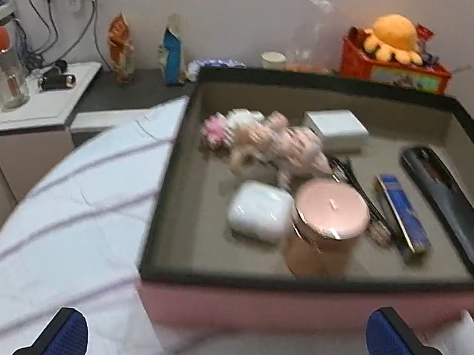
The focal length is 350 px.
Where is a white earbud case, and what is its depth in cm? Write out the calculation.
Location: (258, 212)
Edge pixels: (253, 240), (268, 185)
Apparent size = √((268 − 253)² + (240 − 185)²) = 57 px
Actual size ≈ 4.2 cm
Distance from the camera = focal length × actual size ÷ apparent size = 350 × 4.2 ÷ 57 = 25.8 cm
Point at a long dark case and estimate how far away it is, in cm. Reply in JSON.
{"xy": [453, 209], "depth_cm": 25.4}
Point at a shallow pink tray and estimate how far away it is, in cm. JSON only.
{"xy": [289, 312], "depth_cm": 18.5}
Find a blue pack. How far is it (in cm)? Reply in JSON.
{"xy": [400, 214], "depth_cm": 24.6}
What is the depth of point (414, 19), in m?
0.968
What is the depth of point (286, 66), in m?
1.062
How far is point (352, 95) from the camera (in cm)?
33.0
